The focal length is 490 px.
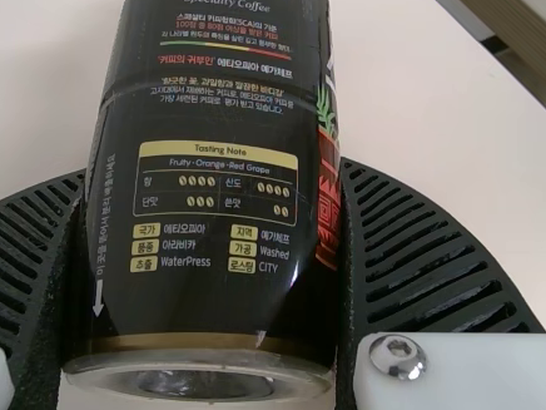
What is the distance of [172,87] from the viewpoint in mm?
98

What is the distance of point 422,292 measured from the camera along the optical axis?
8.3 centimetres

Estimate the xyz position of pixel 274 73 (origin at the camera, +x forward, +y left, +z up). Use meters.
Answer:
(0.103, 0.000, 0.028)

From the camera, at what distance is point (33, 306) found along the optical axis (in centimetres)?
7.8

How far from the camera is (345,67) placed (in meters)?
0.265

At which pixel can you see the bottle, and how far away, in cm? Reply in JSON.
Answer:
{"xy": [209, 296], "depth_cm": 8.5}

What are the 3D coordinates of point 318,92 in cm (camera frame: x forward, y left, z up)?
(10.8, -1.0, 2.5)

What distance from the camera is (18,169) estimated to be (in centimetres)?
20.4

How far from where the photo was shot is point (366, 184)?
111 millimetres

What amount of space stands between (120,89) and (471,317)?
79mm

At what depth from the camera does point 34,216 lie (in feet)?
0.317

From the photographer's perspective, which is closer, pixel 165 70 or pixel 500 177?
pixel 165 70

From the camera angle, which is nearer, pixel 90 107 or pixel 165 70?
pixel 165 70

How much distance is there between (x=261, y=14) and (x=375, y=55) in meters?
0.181

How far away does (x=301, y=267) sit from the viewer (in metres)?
0.093

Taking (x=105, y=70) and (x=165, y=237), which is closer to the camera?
(x=165, y=237)

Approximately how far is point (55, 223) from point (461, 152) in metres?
0.213

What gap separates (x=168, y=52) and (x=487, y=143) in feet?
0.682
